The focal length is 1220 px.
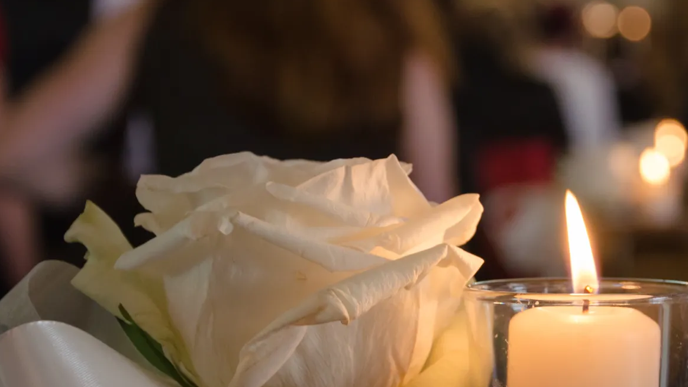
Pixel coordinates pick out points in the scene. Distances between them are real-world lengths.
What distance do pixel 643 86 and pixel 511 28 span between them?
25.2 feet

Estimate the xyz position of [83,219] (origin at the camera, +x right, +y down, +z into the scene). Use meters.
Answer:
(-0.10, 0.01, 0.46)

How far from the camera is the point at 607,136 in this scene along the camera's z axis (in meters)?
5.52

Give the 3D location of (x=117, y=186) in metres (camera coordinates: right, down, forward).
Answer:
(-0.29, -0.01, 1.59)

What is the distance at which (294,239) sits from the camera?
1.26 feet

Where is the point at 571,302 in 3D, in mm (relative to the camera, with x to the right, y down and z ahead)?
(79, 38, 421)

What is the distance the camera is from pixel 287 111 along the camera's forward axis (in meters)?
1.56

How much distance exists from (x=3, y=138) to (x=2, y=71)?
2.81 ft

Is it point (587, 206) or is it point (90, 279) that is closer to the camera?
point (90, 279)

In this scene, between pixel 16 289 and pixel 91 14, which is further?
pixel 91 14

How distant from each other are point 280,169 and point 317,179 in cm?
2

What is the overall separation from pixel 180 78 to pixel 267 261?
118 cm

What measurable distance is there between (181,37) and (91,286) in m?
1.13

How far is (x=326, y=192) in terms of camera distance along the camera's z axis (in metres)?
0.41

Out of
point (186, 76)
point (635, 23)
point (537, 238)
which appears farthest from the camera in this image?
point (635, 23)

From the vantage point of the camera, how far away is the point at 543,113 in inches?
136

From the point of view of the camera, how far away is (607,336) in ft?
1.34

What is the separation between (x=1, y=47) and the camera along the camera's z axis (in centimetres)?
256

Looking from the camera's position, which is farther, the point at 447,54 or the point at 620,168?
the point at 620,168

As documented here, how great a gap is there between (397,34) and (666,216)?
1541mm

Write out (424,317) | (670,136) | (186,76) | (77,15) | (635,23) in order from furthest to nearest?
(635,23) > (670,136) > (77,15) > (186,76) > (424,317)

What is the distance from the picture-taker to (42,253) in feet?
8.17

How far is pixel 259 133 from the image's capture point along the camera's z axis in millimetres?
1580
